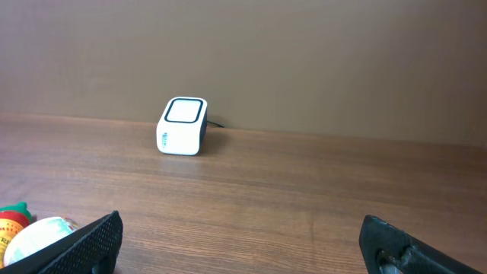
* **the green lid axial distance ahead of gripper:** 16.8 cm.
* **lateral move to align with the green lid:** 28.0 cm to the left.
